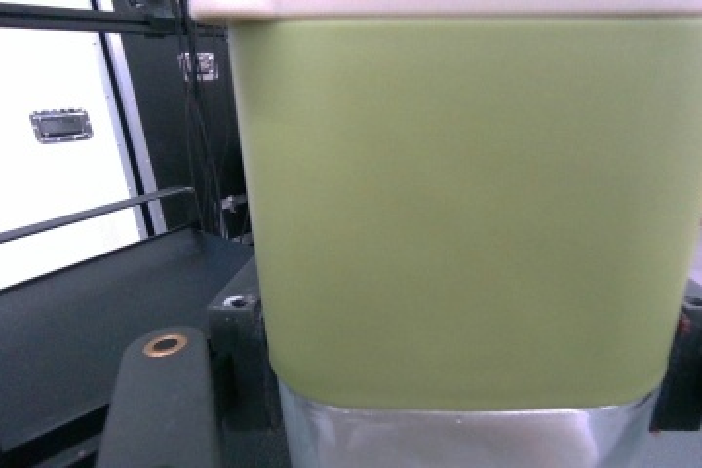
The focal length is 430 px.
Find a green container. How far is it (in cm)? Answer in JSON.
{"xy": [482, 151], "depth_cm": 5.2}
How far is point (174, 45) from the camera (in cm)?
161.6
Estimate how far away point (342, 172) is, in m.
0.053
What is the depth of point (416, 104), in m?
0.050
